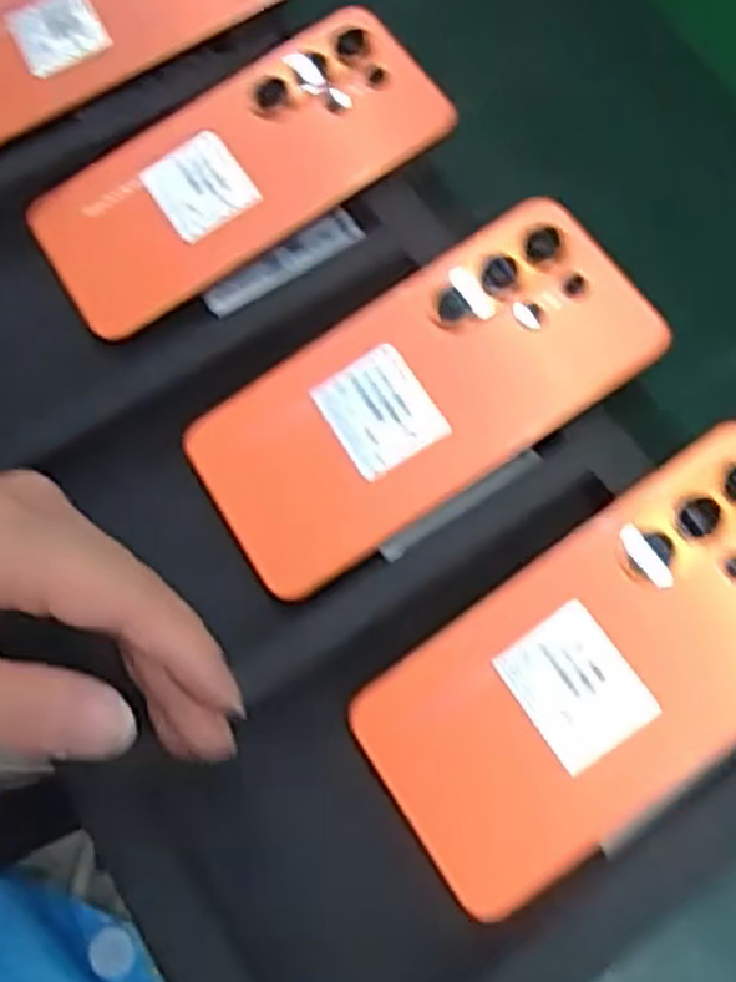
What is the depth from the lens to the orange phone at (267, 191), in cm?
39.8
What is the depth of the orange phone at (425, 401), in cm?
35.2
